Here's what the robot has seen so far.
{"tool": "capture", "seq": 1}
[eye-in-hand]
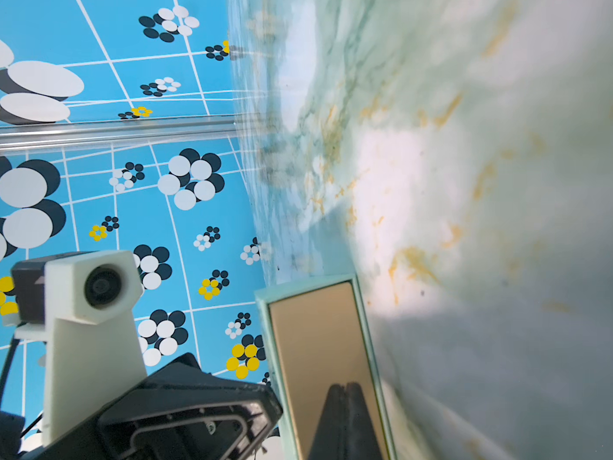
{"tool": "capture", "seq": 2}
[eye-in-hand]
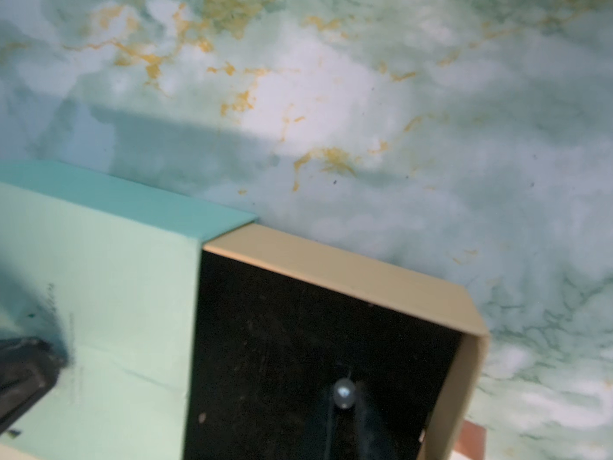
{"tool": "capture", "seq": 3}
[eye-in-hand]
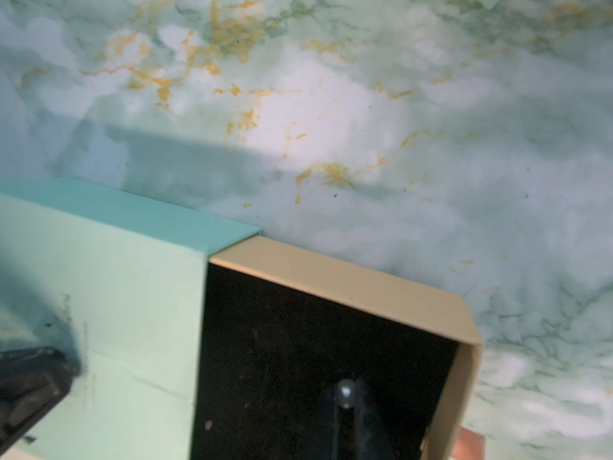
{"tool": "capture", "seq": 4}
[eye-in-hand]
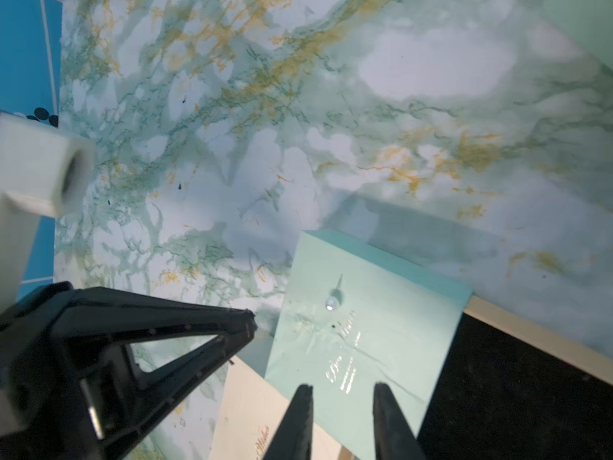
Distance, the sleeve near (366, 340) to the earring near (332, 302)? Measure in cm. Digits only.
2.5

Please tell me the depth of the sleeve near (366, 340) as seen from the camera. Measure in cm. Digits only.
14.5

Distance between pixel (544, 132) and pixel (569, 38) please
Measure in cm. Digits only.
4.0

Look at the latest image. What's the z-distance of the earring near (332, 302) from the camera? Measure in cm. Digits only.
15.4

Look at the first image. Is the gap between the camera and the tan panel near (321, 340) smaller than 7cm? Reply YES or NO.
NO

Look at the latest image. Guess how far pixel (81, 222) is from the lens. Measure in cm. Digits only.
43.3

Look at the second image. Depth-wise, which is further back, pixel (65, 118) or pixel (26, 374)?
pixel (65, 118)

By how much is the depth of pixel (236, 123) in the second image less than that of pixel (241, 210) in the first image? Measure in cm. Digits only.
62.0

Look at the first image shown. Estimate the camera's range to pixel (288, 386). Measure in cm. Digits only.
9.8

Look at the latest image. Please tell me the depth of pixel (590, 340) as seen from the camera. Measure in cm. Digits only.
11.8

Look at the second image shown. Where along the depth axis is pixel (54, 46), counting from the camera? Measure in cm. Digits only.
12.4

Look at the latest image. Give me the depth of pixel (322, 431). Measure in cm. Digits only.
16.0

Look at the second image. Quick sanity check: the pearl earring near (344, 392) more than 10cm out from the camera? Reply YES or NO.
NO

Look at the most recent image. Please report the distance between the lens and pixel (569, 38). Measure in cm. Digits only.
12.4

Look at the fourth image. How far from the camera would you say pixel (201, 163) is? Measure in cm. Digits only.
27.9

